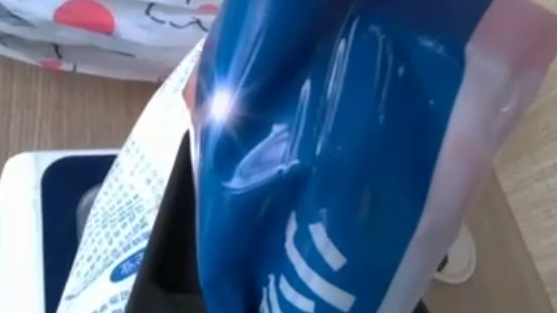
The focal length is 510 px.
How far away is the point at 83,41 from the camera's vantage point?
0.736 feet

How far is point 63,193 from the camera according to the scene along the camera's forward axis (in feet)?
0.56

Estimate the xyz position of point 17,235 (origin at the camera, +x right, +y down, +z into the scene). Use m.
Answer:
(-0.088, 0.027, 0.161)

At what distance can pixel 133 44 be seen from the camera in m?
0.23

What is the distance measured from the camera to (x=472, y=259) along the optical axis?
34.5 cm

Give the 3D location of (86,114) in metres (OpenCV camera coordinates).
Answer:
(-0.101, -0.022, 0.255)

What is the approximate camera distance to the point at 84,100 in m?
0.26

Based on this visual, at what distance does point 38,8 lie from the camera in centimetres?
21.1

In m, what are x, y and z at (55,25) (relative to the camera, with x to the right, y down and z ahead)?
(-0.100, -0.059, 0.216)

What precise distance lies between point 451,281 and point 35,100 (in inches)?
10.43

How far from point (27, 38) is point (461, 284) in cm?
28.5

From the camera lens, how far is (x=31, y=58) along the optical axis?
0.23 meters

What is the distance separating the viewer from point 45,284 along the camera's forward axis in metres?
0.15

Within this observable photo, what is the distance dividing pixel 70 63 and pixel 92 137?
0.04 meters

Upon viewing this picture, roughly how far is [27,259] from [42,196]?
0.02 meters

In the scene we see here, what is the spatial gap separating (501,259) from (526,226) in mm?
36

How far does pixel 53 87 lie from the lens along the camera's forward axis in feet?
0.83
